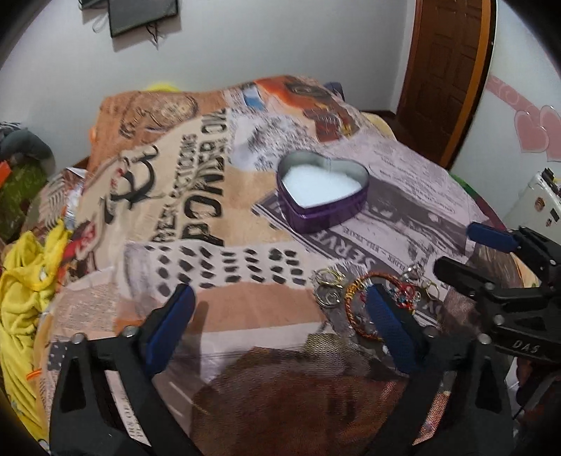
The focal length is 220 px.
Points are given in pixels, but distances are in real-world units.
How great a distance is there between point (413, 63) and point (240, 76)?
1.560 metres

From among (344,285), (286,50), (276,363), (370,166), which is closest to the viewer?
(276,363)

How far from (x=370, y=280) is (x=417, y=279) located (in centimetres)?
4.8

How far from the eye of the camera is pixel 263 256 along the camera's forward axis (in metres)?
0.181

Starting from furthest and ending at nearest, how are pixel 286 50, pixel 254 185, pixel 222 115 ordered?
pixel 286 50 > pixel 222 115 > pixel 254 185

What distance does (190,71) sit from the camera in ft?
3.134

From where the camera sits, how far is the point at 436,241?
0.181m

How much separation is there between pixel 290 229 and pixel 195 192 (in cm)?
10.2

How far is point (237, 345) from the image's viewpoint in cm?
10.6

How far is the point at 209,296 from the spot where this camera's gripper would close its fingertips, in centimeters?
5.0

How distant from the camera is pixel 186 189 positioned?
211 mm

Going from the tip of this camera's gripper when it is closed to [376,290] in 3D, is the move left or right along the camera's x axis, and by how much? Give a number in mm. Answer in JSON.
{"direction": "right", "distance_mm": 50}

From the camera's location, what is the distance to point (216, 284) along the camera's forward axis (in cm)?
14.6

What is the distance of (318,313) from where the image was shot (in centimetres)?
14.3

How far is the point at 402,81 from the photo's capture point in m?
1.481

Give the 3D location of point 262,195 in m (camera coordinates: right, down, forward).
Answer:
(-0.021, -0.035, 0.238)

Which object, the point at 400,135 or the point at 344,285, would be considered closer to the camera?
the point at 344,285

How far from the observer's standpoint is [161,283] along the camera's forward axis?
0.427 feet

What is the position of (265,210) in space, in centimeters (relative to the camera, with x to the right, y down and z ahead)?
(-1.6, -1.6, 22.4)

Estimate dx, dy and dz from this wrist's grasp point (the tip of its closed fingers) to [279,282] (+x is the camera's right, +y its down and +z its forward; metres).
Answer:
(-0.001, 0.008, 0.031)

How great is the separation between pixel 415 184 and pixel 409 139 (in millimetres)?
1839

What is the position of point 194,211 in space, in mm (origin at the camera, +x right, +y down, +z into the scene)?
(-83, -14, 195)

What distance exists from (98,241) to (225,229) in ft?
0.495

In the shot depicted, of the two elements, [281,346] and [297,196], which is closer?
[281,346]

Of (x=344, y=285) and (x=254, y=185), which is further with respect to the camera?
(x=254, y=185)

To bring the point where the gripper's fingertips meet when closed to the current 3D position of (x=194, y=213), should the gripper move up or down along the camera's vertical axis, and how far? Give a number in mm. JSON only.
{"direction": "up", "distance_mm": 47}

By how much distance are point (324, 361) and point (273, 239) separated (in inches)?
4.60
